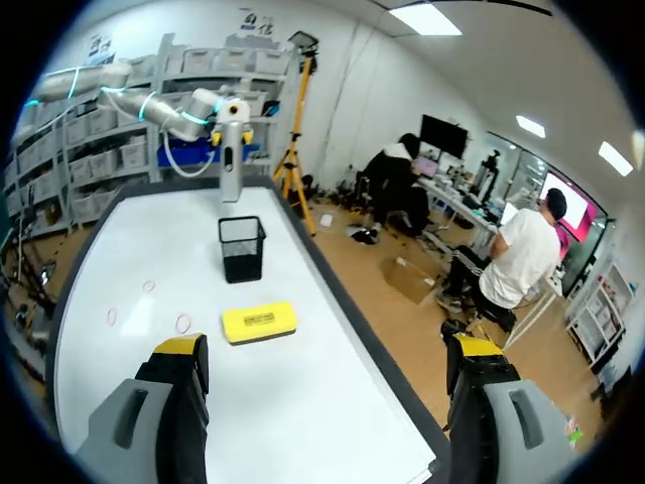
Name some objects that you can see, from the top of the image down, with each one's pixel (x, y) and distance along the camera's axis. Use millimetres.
metal storage shelf: [274, 131]; 1770 mm
black computer monitor: [450, 138]; 1821 mm
blue storage bin: [198, 152]; 1394 mm
yellow tripod: [289, 164]; 1762 mm
laptop: [428, 168]; 1887 mm
white desk: [485, 229]; 1312 mm
black mesh pen holder: [241, 238]; 374 mm
cardboard box: [415, 273]; 1465 mm
yellow whiteboard eraser: [274, 320]; 295 mm

